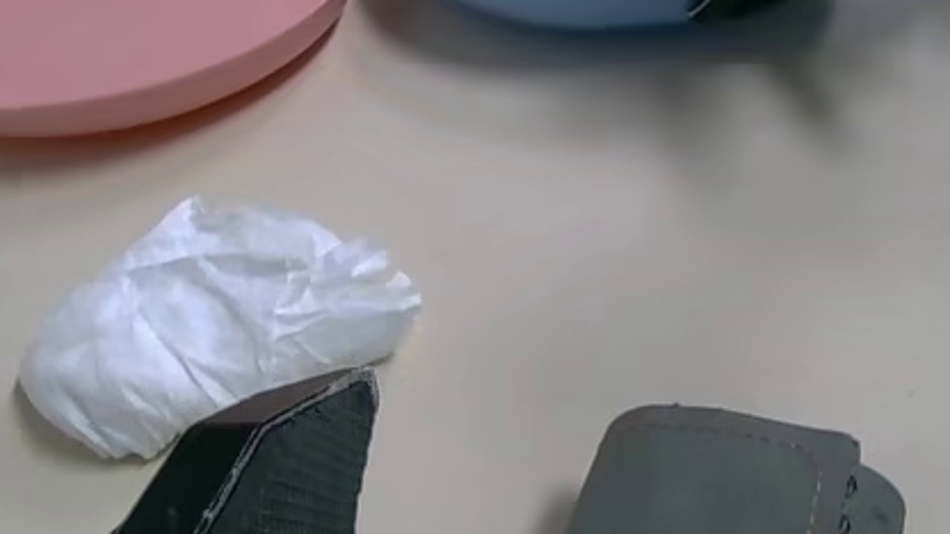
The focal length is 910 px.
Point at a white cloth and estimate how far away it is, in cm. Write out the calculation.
Location: (227, 306)
Edge pixels: (24, 390), (368, 243)
Span in the image = sqrt((368 - 24)^2 + (390 - 243)^2) = 374 px
Real span: about 9.0 cm
Depth = focal length * real span / span in the image = 910 * 9.0 / 374 = 21.9 cm
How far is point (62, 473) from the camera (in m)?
0.214
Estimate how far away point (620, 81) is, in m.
0.316
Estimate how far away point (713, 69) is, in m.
0.319
